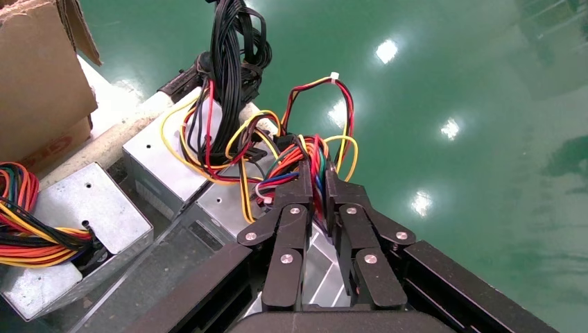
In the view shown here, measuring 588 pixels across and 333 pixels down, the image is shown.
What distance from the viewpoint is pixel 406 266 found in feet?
0.317

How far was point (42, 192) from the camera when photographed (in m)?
0.186

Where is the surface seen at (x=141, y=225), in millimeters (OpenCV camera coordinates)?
(-104, 37, 202)

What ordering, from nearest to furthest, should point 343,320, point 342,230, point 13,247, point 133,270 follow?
point 343,320, point 342,230, point 13,247, point 133,270

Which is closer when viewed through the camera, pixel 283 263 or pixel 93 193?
pixel 283 263

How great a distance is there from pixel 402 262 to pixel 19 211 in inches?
7.28

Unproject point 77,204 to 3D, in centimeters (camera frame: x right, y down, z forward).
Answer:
(-14.0, 2.2, 19.2)

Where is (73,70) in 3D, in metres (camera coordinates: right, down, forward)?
(-0.177, -0.079, 0.238)

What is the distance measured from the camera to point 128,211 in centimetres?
20.3

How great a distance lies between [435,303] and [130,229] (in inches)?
7.35

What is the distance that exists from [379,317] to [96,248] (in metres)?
0.191

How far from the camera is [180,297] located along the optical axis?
7.7 cm

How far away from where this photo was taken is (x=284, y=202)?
0.401 ft

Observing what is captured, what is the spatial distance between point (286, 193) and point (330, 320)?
0.069 meters

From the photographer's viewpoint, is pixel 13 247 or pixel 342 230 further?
pixel 13 247

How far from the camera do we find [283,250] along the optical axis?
9.2 centimetres

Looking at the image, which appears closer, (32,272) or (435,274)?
(435,274)

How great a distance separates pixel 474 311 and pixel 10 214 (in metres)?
0.201

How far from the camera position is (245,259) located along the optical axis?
0.302ft

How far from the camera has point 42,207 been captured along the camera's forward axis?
18.2 centimetres

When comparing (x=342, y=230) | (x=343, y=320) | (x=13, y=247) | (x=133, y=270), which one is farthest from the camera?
(x=133, y=270)

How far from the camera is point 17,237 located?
16.0cm

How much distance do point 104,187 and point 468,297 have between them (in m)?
0.215
